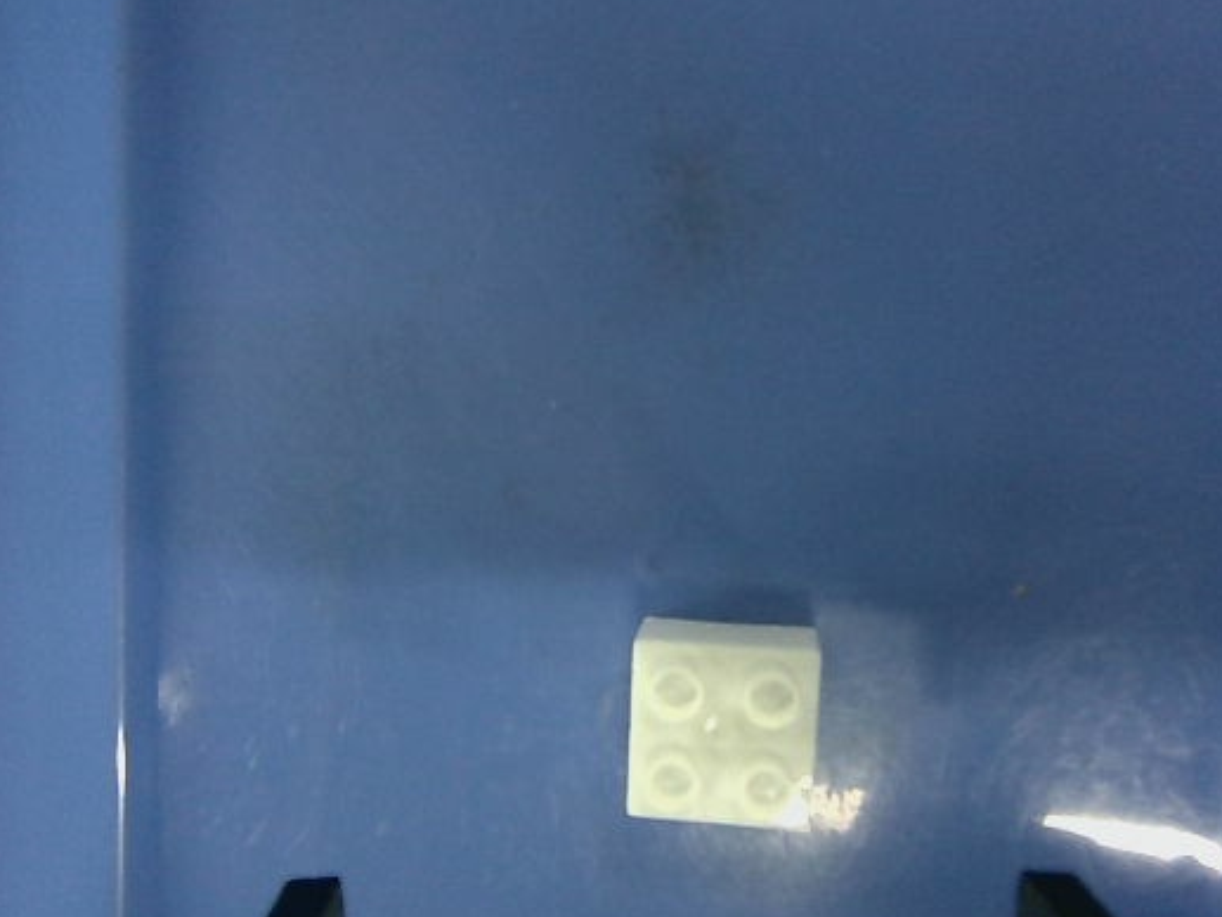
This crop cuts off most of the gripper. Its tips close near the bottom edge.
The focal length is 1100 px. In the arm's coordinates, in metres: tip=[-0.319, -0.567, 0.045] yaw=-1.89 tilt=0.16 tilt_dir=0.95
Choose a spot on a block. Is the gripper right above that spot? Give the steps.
Block: pixel (722, 693)
Spot straight below the gripper: (701, 805)
Gap right in the image ≈ 0.004 m
Gap up in the image ≈ 0.020 m
Image right, in the arm's axes = (cos(yaw), sin(yaw)) = (cos(-1.89), sin(-1.89)) = (-0.314, -0.949)
Image up, in the arm's axes = (-sin(yaw), cos(yaw)) = (0.949, -0.314)
Move = gap right × image right + gap up × image up = 0.004 × (-0.314, -0.949) + 0.020 × (0.949, -0.314) = (0.018, -0.010) m
Goal = tip + move = (-0.319, -0.567) + (0.018, -0.010) = (-0.301, -0.577) m
Length of the move = √(0.018² + (-0.010)²) = 0.021 m
Lined up (within 0.02 m)? 0.021 ≥ 0.02, so no
